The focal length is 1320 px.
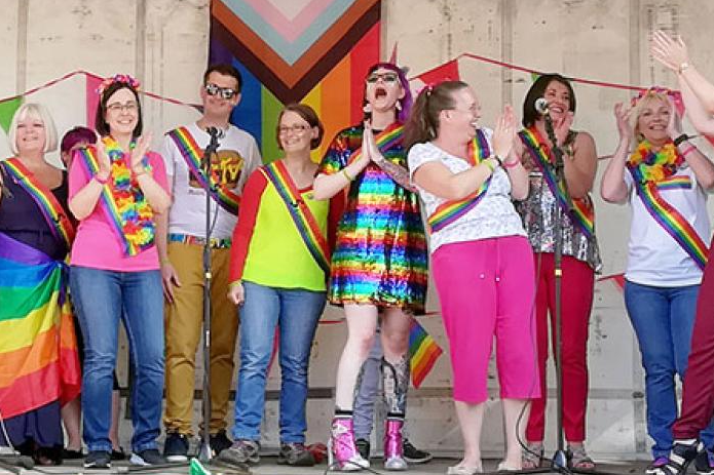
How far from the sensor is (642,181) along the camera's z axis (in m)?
5.26

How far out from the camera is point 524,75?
6.34 meters

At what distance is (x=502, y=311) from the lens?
4.73m

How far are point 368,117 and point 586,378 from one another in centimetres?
141

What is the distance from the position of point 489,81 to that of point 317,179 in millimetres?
1611

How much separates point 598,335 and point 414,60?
5.22 ft

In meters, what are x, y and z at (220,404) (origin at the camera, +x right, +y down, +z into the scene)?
(-0.59, 0.73, 5.80)

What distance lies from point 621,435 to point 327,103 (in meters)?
2.10

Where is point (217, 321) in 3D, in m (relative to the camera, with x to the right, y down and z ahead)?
(-0.61, 0.36, 5.76)

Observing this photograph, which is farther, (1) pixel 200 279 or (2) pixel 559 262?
(1) pixel 200 279

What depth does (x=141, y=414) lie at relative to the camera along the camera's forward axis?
523cm

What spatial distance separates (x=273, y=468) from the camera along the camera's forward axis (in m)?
5.04

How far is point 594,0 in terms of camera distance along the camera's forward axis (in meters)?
6.33

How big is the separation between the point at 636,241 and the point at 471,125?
2.86ft

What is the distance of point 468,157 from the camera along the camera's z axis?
16.0 ft

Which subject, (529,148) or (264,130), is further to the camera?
(264,130)

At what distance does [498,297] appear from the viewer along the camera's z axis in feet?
15.5

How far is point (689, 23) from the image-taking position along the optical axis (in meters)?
6.28

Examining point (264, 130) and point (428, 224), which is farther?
point (264, 130)

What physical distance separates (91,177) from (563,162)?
1.85m

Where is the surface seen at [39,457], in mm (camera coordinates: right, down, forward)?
(-1263, 872, 5316)
